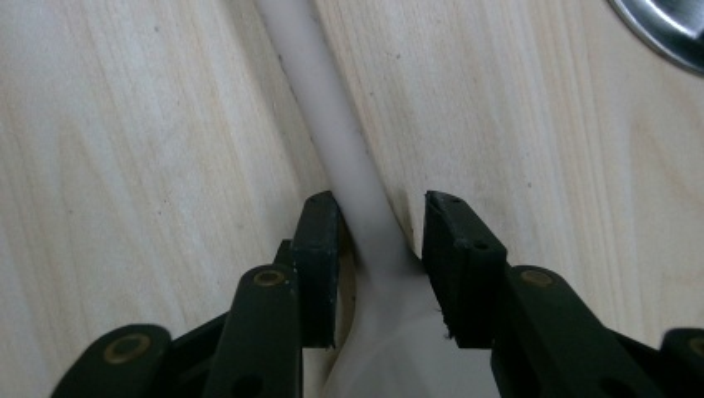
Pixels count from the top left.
Seen from the camera, the utensil seen at (x=332, y=125) lies at a depth of 10.7 centimetres.
From the lens, the spot at (x=29, y=80) is about 9.9 centimetres away.
The range from the camera to the spot at (x=669, y=171) is 12.9 centimetres.
Between the spot at (x=208, y=35) and the spot at (x=658, y=148), the lens is nearest to the spot at (x=208, y=35).
The distance between the lens and the spot at (x=143, y=110) is 10.4 centimetres.
